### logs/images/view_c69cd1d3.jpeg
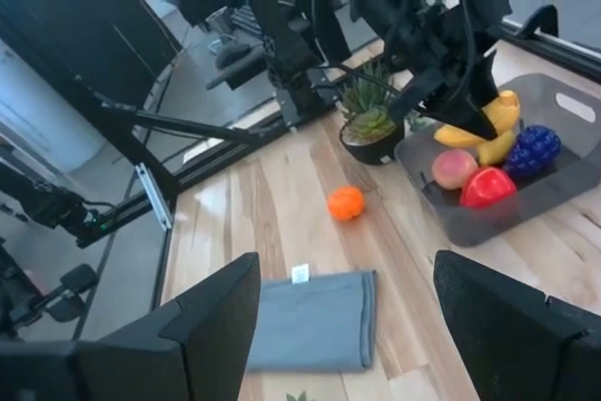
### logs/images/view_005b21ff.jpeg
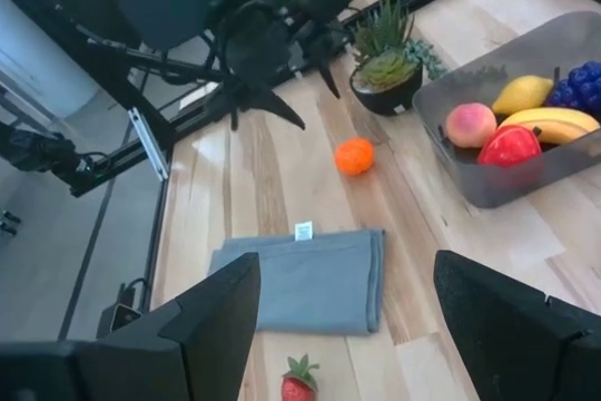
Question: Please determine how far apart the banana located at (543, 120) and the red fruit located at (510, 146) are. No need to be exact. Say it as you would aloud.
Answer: Six centimetres

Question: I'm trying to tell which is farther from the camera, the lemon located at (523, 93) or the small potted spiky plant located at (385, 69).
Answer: The small potted spiky plant

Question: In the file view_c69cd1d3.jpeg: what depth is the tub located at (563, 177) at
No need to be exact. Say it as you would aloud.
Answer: Thirty-six centimetres

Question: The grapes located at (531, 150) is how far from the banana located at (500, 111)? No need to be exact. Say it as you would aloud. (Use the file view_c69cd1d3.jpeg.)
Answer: Eight centimetres

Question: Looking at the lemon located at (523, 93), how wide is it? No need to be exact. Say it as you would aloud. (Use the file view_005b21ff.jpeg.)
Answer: Four centimetres

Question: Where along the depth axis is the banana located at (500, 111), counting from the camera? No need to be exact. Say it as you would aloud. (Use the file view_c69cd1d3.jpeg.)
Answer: Thirty-six centimetres

